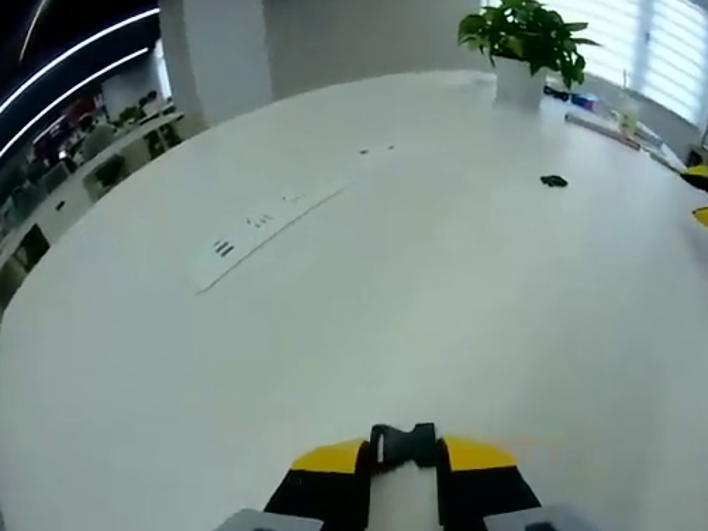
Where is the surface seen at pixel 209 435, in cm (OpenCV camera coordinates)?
(-7.8, 8.2, 12.1)

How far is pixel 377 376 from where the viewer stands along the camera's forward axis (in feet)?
0.452

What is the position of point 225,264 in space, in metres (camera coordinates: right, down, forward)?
(-0.100, -0.003, 0.218)

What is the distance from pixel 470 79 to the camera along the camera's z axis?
3.042 ft

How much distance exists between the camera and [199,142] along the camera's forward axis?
0.543 metres

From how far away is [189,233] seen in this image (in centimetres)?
26.4

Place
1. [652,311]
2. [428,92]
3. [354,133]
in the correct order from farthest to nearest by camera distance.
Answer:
[428,92] → [354,133] → [652,311]

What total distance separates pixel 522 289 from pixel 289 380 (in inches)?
5.89

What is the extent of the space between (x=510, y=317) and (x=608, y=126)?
32.38 inches

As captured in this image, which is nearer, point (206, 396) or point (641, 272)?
point (206, 396)

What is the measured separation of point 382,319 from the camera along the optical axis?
163 mm

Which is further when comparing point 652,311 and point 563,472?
point 652,311

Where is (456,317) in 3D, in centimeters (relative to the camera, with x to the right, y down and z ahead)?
(5.7, 2.9, 15.8)

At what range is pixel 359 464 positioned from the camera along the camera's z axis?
0.270 feet

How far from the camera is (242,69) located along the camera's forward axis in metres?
2.065

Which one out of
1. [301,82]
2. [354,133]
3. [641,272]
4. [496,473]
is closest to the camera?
[496,473]

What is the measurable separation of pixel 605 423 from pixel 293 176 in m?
0.343

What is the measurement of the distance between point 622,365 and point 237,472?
21.9 centimetres

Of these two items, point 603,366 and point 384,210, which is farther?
point 384,210

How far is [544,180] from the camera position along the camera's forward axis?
0.894 ft

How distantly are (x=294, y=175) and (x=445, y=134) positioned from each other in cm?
22.2

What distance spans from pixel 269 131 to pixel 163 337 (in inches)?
16.56

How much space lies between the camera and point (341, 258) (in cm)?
20.4
